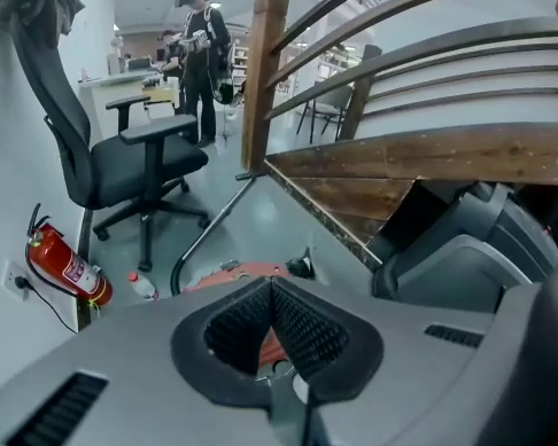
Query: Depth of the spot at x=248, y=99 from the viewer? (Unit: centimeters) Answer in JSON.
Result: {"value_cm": 101.4}
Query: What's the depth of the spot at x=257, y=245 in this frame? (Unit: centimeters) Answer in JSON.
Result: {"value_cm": 98.0}
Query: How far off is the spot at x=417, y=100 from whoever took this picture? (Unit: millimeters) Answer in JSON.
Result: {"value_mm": 1265}
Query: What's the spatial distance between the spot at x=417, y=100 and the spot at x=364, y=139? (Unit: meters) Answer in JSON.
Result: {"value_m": 1.464}
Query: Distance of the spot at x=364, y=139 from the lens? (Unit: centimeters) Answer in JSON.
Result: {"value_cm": 71.6}
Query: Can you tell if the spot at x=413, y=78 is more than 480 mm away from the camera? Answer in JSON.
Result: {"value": true}
